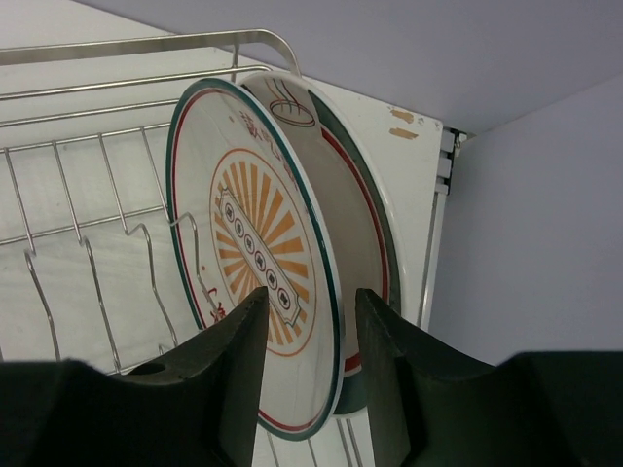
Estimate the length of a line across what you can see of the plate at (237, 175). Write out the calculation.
Real span ≈ 18.5 cm
Opposite edges: (212, 78), (299, 439)
Span in the image = √((299 - 212)² + (439 - 78)²) = 371 px
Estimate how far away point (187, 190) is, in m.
0.27
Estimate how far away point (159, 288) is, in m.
0.30
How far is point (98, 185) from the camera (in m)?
0.29
